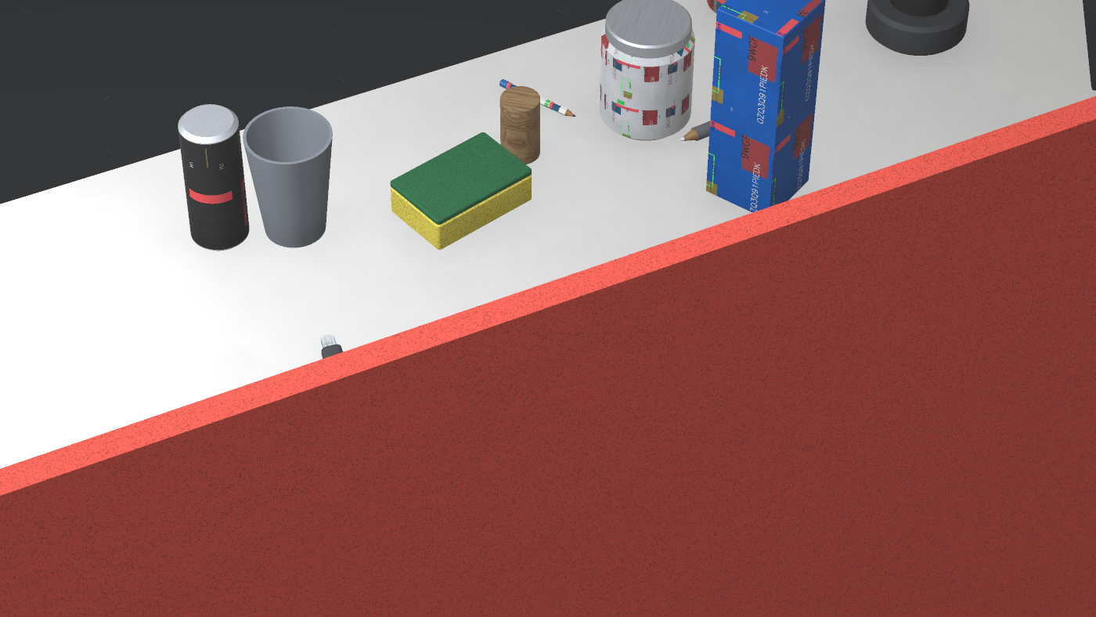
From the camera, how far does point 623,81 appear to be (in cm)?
245.7

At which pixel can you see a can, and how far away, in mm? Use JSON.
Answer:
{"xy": [214, 177], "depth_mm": 2327}

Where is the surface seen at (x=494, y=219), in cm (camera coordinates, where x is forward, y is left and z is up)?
(242.1, 4.9, 8.1)

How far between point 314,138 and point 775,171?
416 mm

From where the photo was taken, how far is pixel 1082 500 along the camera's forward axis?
2.046 meters

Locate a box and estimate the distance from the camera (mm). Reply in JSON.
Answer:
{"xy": [763, 99], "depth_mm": 2337}

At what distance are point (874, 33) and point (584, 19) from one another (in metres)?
1.373

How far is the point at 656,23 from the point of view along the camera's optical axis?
8.039ft

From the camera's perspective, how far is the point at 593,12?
3.957 m

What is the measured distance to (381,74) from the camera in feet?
12.629

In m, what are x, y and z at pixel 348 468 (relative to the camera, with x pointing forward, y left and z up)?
(1.626, 0.122, -0.098)

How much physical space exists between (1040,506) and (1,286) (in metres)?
0.942

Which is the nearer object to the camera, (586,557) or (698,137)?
(586,557)

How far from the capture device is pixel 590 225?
2420 mm

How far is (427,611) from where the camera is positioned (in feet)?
5.756

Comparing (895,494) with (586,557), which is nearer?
(586,557)

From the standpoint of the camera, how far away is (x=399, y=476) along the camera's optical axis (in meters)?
1.653

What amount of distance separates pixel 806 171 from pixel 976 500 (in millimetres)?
552

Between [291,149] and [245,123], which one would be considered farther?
[245,123]
